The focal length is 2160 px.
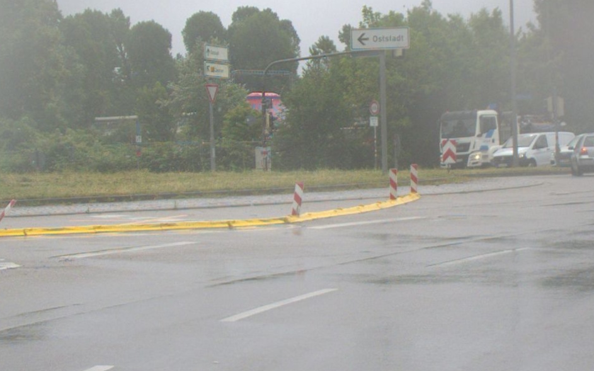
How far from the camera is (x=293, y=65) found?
45.7 metres

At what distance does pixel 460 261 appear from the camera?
45.5 metres

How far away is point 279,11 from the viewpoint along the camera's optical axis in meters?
45.6

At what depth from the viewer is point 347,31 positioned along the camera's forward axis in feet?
150

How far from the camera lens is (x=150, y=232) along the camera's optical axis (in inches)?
1110

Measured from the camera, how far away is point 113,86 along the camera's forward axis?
3532 cm

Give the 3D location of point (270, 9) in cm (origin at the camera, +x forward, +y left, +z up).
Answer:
(4584, 56, 373)

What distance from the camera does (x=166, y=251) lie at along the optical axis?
24295mm

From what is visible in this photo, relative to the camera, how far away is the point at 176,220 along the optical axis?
3119cm

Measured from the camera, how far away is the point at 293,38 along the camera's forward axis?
45.8 metres
